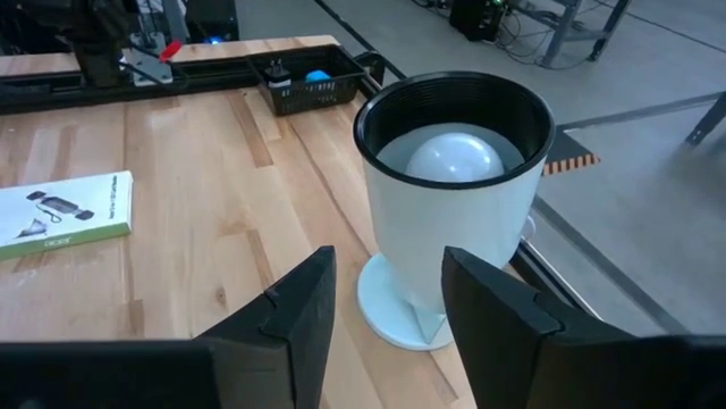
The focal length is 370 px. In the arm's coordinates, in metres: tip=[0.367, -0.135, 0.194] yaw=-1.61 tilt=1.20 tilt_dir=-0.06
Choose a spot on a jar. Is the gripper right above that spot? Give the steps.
Jar: at (455, 205)
Spot straight below the gripper: below the picture
Gap right in the picture ≈ 0.037 m
Gap up in the picture ≈ 0.063 m
Picture right, in the arm's axes = (cos(yaw), sin(yaw)) = (cos(-1.61), sin(-1.61)) = (-0.039, -0.999)
Picture up, in the arm's axes = (-sin(yaw), cos(yaw)) = (0.999, -0.039)
Move = gap right × picture right + gap up × picture up = 0.037 × (-0.039, -0.999) + 0.063 × (0.999, -0.039) = (0.061, -0.039) m
New position = tip + move = (0.367, -0.135) + (0.061, -0.039) = (0.428, -0.174) m
Length of the move = √(0.061² + (-0.039)²) = 0.072 m
Lined up (within 0.02 m)? 0.072 ≥ 0.02, so no
